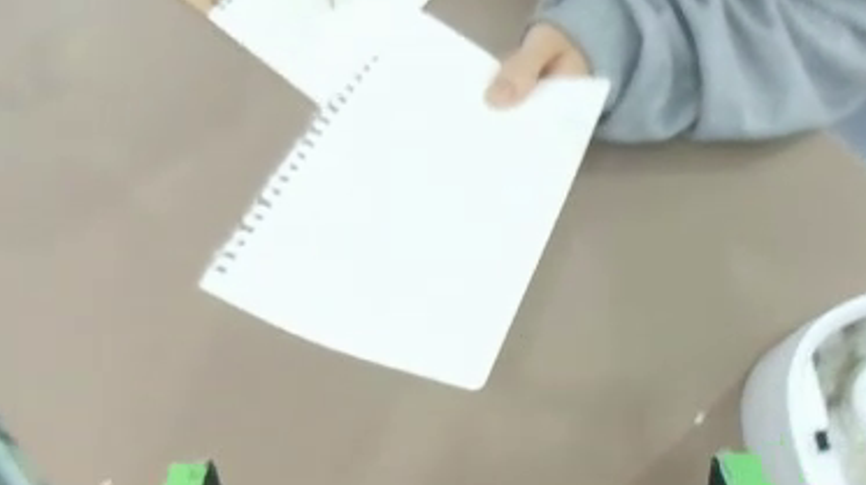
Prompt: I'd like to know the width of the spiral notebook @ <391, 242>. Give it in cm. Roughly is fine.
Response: 13 cm

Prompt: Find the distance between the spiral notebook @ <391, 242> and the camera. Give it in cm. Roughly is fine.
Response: 39 cm

